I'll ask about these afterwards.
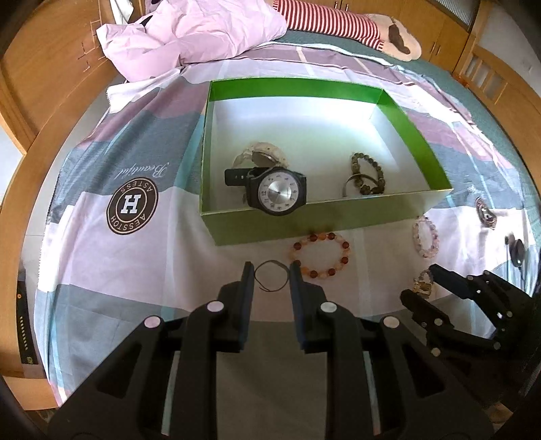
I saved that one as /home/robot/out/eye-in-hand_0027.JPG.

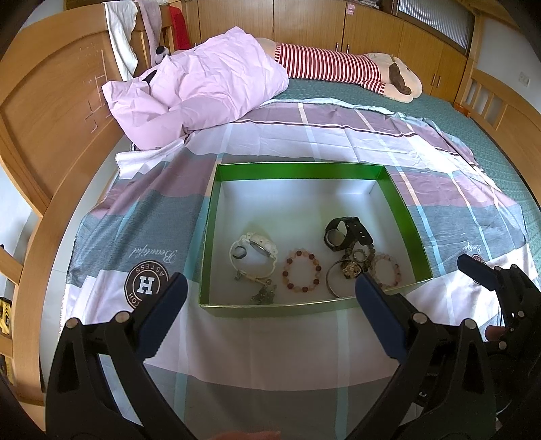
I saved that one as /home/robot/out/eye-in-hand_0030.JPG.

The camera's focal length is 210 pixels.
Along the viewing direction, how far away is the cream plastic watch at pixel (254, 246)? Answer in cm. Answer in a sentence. It's 26.7 centimeters away.
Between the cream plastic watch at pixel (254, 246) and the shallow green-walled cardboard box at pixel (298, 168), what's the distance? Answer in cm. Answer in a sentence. They're about 13.3 centimeters apart.
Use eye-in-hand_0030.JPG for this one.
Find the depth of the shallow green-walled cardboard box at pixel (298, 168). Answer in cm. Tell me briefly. 30.5 centimeters.
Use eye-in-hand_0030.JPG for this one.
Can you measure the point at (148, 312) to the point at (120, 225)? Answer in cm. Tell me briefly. About 30.0 centimeters apart.
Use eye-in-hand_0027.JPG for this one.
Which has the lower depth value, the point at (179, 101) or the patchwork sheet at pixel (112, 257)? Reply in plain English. The patchwork sheet at pixel (112, 257), by the look of it.
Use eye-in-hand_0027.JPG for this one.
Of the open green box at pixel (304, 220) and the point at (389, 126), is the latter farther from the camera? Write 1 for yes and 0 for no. 1
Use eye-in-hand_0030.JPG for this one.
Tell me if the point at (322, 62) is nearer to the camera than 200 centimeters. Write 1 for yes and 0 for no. 1
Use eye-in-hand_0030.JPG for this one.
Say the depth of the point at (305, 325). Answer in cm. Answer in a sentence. That's 22.9 centimeters.
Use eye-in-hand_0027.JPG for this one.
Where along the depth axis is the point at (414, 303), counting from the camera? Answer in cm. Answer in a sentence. The point at (414, 303) sits about 13.2 centimeters away.
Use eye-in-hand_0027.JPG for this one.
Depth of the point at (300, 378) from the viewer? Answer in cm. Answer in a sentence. It's about 14.8 centimeters away.
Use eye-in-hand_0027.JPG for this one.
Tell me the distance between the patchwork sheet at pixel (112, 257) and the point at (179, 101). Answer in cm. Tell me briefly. Close to 28.8 centimeters.
